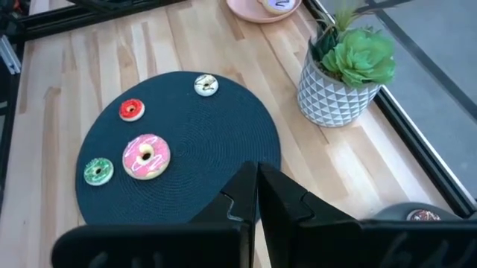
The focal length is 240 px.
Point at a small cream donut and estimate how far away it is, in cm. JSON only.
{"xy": [206, 84], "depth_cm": 50.0}
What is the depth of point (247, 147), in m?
0.449
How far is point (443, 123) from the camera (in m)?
1.396
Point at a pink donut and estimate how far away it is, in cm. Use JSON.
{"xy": [146, 155], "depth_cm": 43.9}
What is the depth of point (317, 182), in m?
0.415
